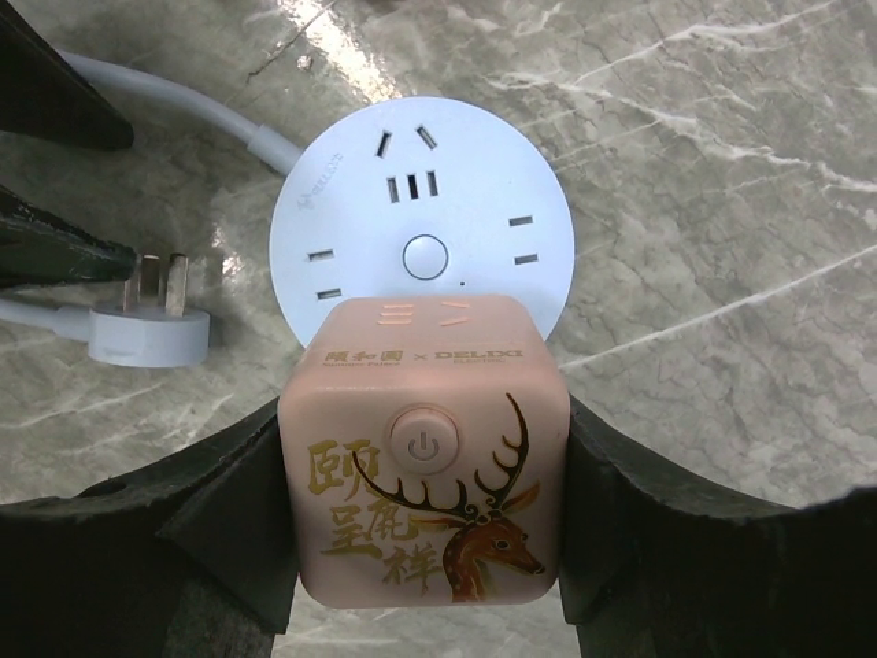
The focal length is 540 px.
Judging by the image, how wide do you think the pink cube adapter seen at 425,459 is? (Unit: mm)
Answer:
around 54 mm
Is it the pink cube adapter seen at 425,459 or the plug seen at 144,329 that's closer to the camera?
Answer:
the pink cube adapter
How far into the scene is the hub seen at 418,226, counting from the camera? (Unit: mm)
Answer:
around 175 mm
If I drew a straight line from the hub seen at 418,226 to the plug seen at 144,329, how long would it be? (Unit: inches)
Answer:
around 4 in
